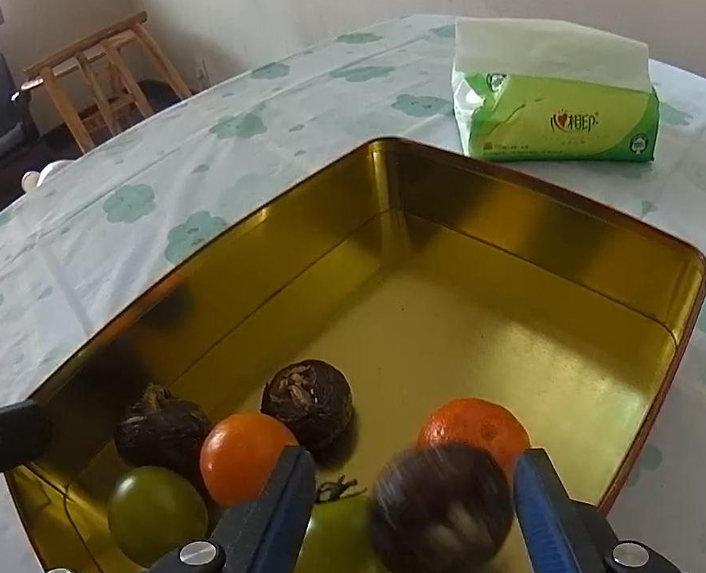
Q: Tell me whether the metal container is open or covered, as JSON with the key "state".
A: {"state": "open"}
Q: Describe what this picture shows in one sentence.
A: A gripper is over a shiny gold container holding round, dark brown, orange and green produce, on a table with a patterned cloth.
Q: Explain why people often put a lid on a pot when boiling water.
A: A lid traps heat and steam, so the water boils sooner and uses less energy.
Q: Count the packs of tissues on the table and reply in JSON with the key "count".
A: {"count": 1}
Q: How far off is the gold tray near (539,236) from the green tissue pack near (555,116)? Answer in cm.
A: The direct distance between the green tissue pack near (555,116) and the gold tray near (539,236) works out to 10.9 centimetres.
